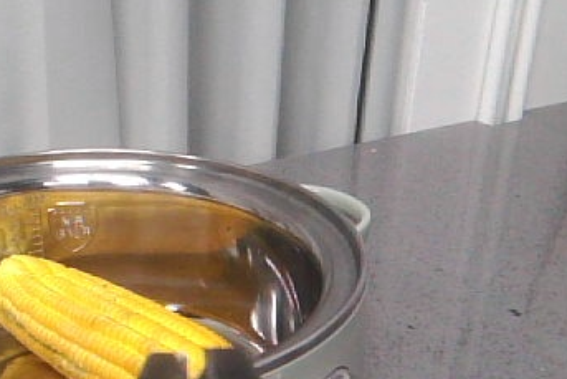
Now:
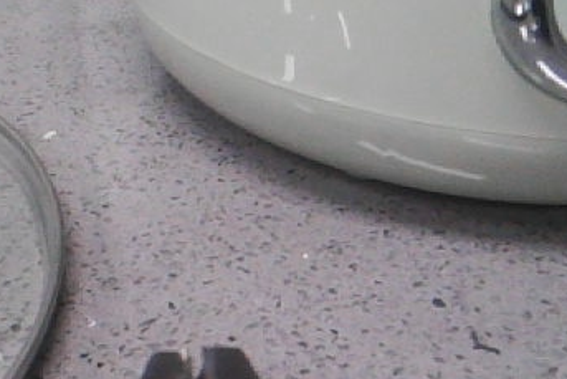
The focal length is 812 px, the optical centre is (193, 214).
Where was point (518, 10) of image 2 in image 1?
out of view
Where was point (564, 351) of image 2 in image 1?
out of view
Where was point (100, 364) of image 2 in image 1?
out of view
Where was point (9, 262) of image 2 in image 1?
out of view
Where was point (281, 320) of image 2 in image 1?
out of view
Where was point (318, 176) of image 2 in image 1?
out of view
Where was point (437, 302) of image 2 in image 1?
out of view
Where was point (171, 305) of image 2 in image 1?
out of view
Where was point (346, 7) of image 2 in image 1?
out of view
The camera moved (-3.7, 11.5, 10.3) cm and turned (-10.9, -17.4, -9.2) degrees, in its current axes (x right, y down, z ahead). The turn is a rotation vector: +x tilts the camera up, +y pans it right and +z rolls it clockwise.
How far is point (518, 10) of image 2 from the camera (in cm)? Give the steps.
Same point in image 1: out of view, so can't triangulate
Estimated depth ≈ 17.8 cm
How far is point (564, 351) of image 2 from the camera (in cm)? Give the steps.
Same point in image 1: out of view, so can't triangulate
Estimated depth ≈ 19.5 cm
